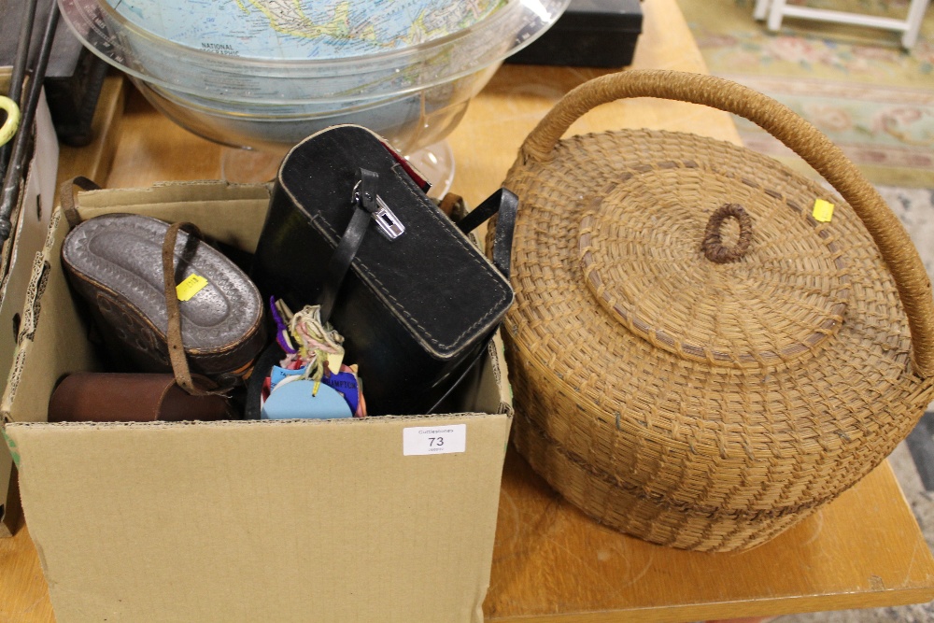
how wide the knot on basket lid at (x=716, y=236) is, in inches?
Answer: 1.3 inches
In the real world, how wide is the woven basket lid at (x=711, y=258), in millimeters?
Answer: 199 millimeters
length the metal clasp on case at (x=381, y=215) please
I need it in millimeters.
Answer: 45 millimeters
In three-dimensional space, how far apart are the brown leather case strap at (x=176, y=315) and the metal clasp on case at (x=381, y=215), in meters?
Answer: 0.154 meters
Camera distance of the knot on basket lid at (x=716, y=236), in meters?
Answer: 0.893 meters
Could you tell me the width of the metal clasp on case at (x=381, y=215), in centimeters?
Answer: 1.3 centimeters
